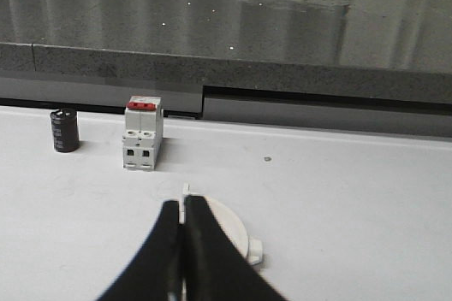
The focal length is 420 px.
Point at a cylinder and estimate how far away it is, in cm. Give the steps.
Location: (64, 131)
Endpoints: (62, 108), (68, 152)
Apparent size = √((68 − 62)² + (152 − 108)²) = 44 px
Actual size ≈ 5.5 cm
Depth = focal length × actual size / apparent size = 420 × 5.5 / 44 = 52.5 cm
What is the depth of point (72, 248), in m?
0.37
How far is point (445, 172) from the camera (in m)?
0.50
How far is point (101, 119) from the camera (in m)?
0.59
